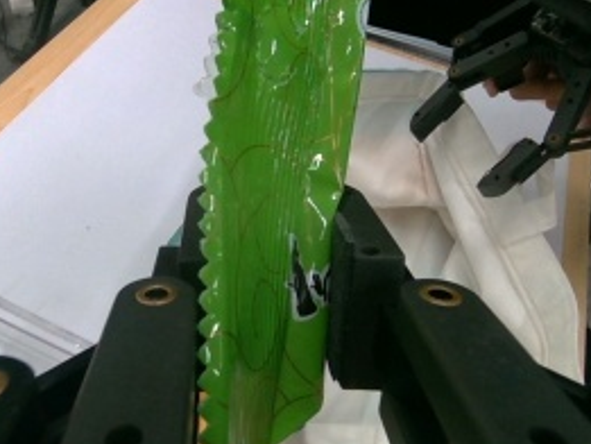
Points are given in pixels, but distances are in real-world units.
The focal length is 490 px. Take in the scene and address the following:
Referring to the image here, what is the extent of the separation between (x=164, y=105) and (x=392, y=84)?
0.224m

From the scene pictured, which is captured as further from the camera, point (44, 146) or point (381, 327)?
point (44, 146)

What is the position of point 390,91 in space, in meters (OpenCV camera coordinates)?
(0.070, -0.098, 0.382)

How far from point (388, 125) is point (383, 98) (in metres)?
0.024

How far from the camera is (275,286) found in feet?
0.292

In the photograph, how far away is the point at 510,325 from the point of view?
0.347 meters

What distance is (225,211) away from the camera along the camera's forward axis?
78 millimetres

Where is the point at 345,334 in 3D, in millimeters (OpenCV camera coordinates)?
(9, 20, 88)

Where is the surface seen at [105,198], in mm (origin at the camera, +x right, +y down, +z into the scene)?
(-161, -20, 401)

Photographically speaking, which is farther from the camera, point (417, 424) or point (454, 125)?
point (454, 125)

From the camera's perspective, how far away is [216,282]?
0.249 ft

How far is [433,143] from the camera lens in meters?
0.397

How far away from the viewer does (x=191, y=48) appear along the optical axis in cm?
53.3

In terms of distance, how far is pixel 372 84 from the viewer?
374mm

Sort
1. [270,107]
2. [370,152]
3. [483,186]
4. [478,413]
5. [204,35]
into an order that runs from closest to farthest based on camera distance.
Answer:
[478,413], [270,107], [483,186], [370,152], [204,35]

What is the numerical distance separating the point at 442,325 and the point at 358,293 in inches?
0.63

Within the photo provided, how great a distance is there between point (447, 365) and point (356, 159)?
337mm

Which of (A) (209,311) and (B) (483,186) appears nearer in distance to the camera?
(A) (209,311)

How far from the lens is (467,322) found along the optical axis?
7.5cm

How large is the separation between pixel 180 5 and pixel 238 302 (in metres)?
0.581

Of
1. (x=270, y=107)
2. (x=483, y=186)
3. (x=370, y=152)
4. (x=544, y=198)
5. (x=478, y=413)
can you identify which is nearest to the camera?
(x=478, y=413)

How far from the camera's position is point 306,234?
0.094 meters

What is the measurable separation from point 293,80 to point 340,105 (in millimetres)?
12
